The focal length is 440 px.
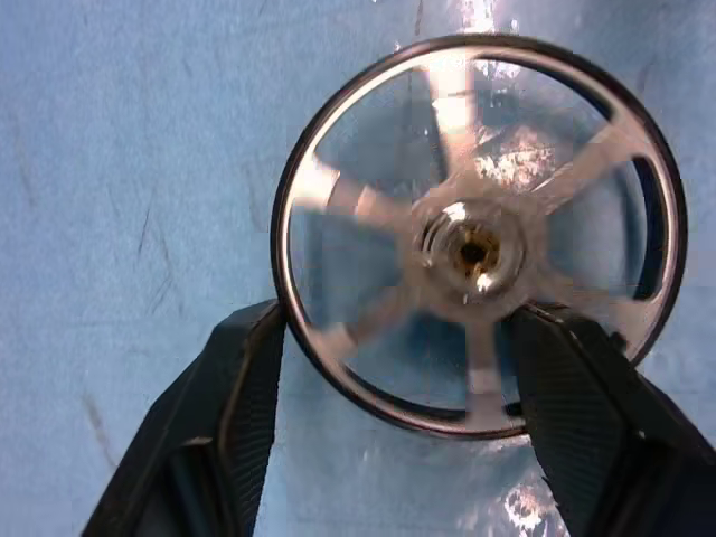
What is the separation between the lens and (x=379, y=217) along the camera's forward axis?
11.1cm

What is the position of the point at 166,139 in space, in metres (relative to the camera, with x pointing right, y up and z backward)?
(-0.062, 0.043, -0.139)

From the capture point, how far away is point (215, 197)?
0.445 ft

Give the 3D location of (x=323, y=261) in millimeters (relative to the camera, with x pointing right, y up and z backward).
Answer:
(-10, 4, -120)

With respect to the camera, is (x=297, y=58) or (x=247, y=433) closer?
(x=247, y=433)

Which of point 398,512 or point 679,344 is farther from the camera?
point 398,512

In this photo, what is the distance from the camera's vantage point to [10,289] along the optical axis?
0.161 meters

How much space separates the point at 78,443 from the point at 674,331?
194 mm

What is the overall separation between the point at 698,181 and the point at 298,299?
9.8cm

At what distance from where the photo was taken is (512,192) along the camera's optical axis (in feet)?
0.329

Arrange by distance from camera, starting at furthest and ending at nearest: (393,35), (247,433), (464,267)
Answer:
(393,35) > (464,267) > (247,433)

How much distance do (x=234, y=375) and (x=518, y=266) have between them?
0.204ft

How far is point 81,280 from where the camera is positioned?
0.152m

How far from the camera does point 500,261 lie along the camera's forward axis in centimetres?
9.4

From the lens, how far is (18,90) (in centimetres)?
15.5

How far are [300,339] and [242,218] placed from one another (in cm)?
4.5

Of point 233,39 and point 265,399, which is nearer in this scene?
point 265,399

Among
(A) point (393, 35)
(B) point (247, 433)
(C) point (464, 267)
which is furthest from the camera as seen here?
(A) point (393, 35)

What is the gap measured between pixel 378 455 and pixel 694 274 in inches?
3.70

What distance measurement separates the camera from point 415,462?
0.126 m

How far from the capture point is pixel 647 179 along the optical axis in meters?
0.100

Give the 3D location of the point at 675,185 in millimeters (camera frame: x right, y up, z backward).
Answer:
(70, 20, -97)
